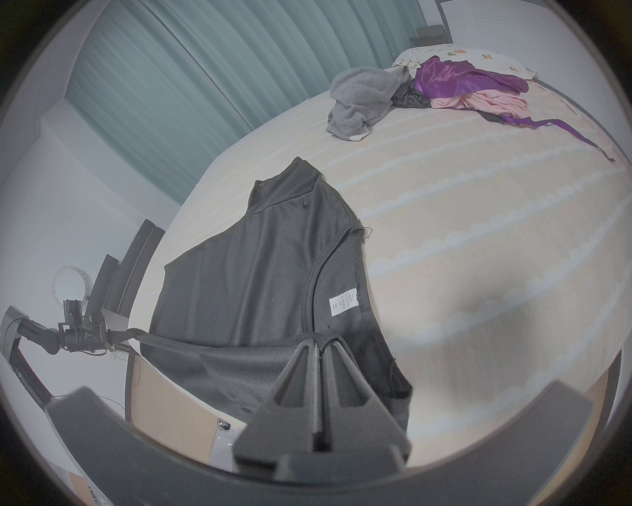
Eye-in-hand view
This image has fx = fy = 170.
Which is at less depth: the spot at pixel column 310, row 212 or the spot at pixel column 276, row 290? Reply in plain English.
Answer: The spot at pixel column 276, row 290 is nearer the lens.
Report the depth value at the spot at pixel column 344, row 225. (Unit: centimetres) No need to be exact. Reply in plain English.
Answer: I'd say 21 centimeters.
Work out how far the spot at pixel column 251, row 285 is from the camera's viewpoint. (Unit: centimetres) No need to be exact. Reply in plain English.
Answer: That's 23 centimeters.
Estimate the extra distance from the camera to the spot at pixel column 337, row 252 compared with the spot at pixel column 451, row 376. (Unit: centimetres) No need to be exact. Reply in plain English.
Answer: Around 11 centimeters, I think.
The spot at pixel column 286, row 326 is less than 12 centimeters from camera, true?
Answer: No.
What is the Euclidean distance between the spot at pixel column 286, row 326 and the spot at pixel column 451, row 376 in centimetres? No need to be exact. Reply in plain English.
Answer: About 17 centimeters apart.
